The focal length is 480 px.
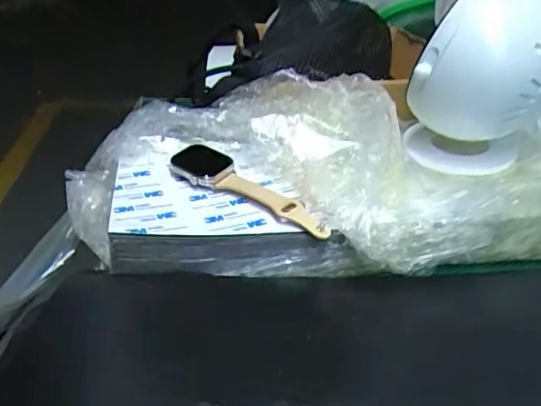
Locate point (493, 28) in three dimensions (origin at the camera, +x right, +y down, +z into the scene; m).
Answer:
(0.139, -0.108, 0.312)

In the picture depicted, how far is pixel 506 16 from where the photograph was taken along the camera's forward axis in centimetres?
30.8

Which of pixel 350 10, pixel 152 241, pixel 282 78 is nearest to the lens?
pixel 152 241

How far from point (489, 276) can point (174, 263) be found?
218 millimetres

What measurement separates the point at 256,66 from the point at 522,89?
0.626 ft

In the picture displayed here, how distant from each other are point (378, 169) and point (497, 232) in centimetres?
9.1

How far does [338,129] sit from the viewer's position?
1.168ft

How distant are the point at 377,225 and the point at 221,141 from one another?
152mm

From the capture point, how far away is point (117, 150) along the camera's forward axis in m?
0.370

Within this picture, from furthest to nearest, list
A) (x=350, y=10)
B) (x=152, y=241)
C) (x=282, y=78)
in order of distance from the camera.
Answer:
(x=350, y=10) → (x=282, y=78) → (x=152, y=241)

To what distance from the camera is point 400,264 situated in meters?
0.285

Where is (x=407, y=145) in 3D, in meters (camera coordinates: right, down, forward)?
(0.110, -0.045, 0.391)

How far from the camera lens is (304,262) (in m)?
0.315

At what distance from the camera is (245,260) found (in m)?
0.313

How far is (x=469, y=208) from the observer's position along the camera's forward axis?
317mm

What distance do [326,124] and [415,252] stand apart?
121 millimetres

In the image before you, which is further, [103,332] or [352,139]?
[352,139]

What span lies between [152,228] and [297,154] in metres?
0.116

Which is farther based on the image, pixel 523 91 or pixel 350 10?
pixel 350 10

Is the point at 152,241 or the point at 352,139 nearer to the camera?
the point at 152,241

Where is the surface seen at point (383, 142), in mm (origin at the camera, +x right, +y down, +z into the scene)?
(79, -42, 343)

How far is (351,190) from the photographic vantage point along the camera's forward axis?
31.3 cm

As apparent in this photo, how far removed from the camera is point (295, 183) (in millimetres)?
333
